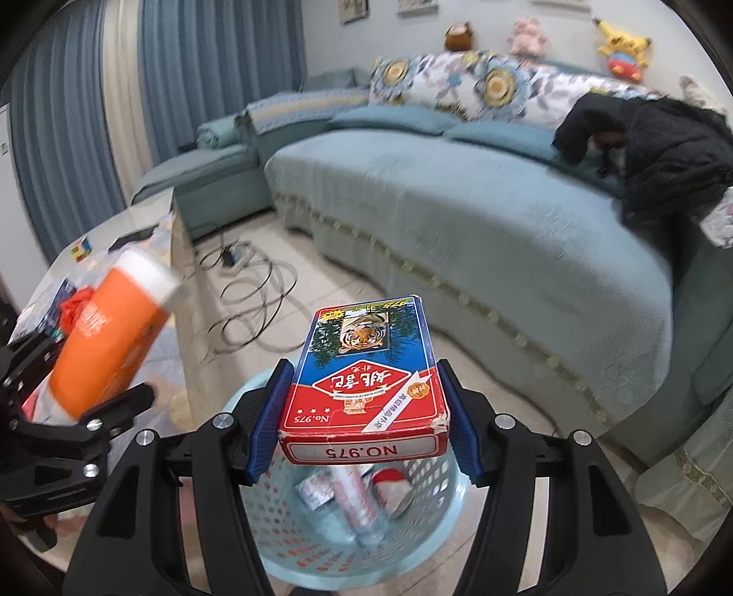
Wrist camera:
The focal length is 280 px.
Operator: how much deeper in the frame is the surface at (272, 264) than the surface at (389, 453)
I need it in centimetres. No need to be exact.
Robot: ~104 cm
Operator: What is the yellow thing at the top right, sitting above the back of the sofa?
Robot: A Pikachu plush toy
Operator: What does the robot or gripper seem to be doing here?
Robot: It seems to be moving a box of playing cards into or out of the light blue basket.
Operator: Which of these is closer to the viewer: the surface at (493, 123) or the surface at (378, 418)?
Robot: The surface at (378, 418)
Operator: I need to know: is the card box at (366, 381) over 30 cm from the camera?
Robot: No
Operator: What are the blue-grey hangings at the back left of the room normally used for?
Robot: Covering a window
